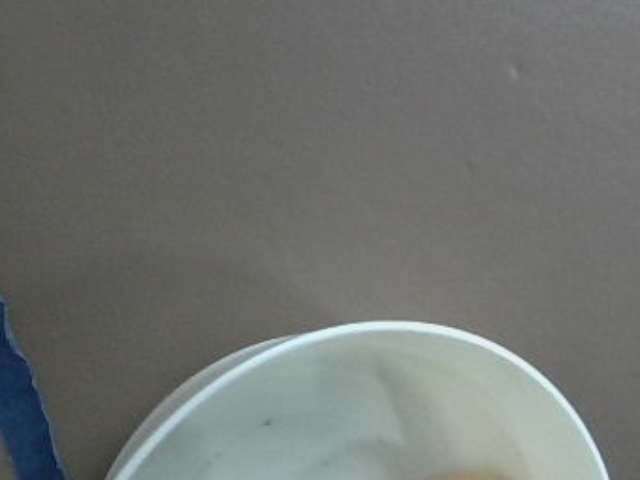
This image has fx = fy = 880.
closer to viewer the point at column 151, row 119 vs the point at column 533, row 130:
the point at column 151, row 119
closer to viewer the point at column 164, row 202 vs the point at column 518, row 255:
the point at column 164, row 202
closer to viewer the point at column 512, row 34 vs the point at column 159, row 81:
the point at column 159, row 81
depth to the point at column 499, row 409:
206 mm
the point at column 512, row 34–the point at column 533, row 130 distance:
26 mm
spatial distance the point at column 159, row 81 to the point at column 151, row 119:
9 mm
